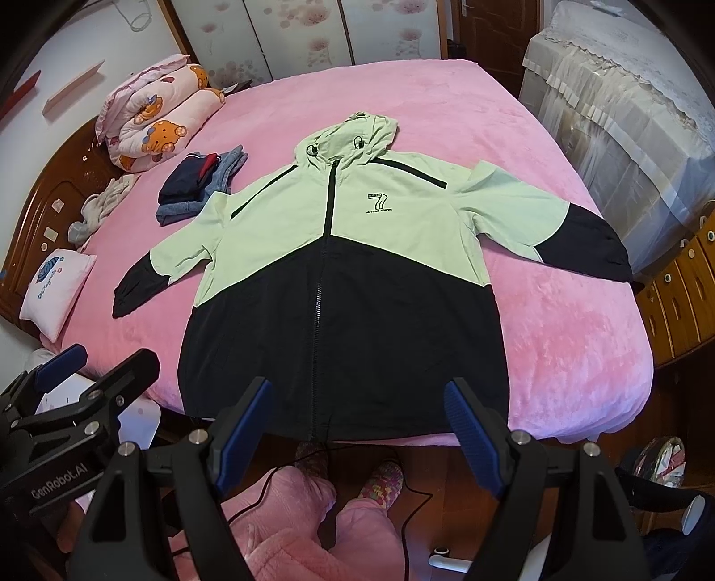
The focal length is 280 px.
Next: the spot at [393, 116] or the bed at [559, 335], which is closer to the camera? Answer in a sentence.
The spot at [393, 116] and the bed at [559, 335] differ in depth, and the closer of them is the bed at [559, 335].
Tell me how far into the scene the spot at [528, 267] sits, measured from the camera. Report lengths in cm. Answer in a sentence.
The camera is separated from the spot at [528, 267] by 40.2 centimetres.
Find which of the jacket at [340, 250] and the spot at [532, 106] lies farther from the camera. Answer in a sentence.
In this photo, of the jacket at [340, 250] and the spot at [532, 106], the more distant one is the spot at [532, 106].
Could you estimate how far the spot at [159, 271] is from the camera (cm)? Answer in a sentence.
The distance from the camera to the spot at [159, 271] is 54.4 centimetres.
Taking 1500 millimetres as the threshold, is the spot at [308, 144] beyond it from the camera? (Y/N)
N.
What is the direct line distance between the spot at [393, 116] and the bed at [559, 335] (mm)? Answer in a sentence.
The straight-line distance between the spot at [393, 116] and the bed at [559, 335] is 762 millimetres.
